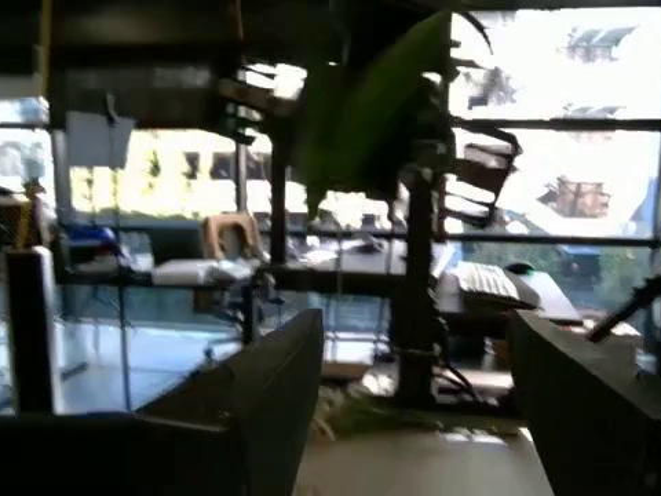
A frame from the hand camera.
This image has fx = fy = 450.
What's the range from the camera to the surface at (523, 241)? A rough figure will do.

304 cm

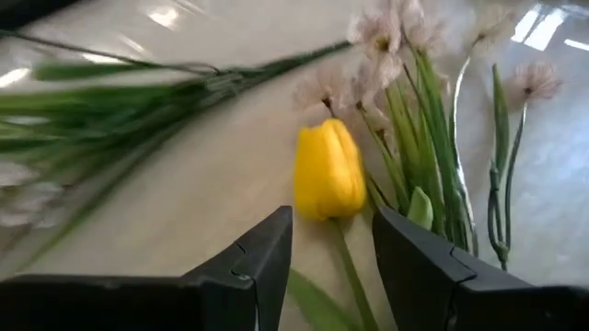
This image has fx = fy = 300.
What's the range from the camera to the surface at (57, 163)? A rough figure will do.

14 cm

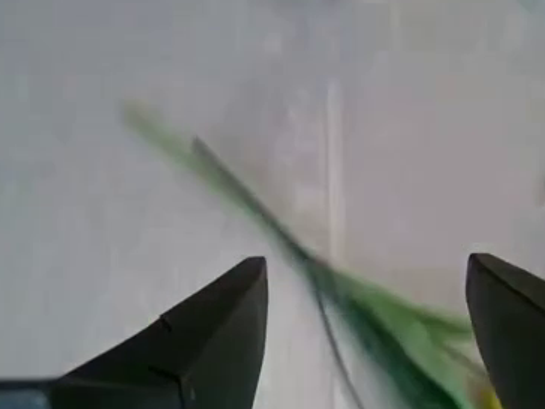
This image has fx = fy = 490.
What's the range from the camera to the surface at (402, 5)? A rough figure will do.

43 cm

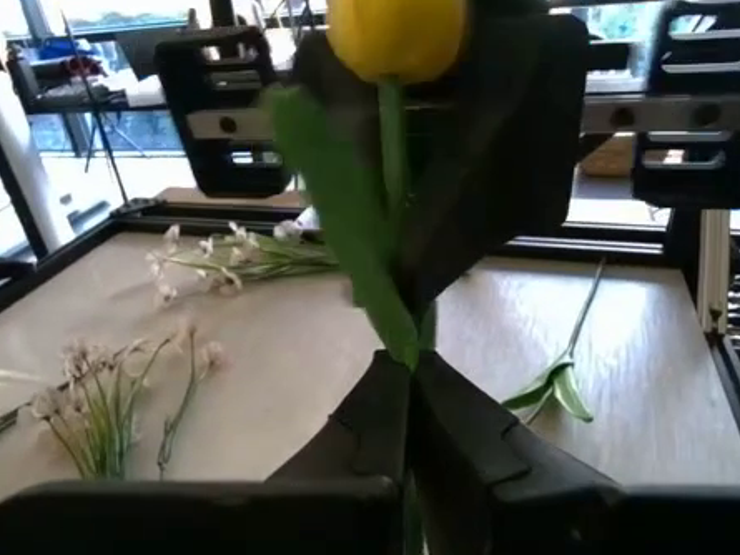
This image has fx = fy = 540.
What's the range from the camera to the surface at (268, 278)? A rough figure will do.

62 cm

